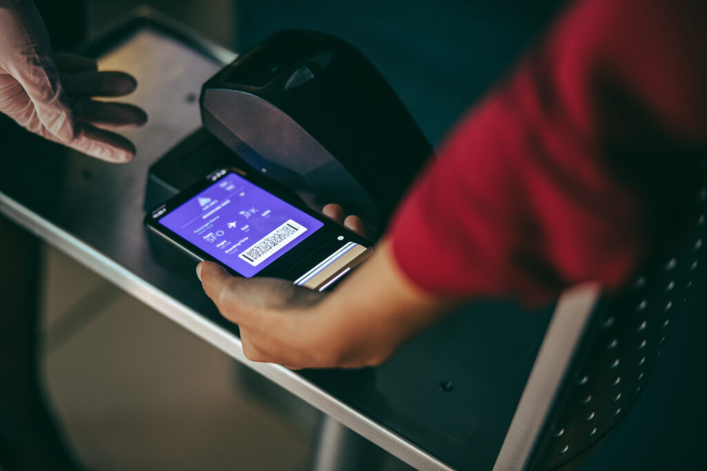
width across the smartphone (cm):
6.1
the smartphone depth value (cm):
53.8
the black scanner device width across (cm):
10.4
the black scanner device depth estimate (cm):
53.9
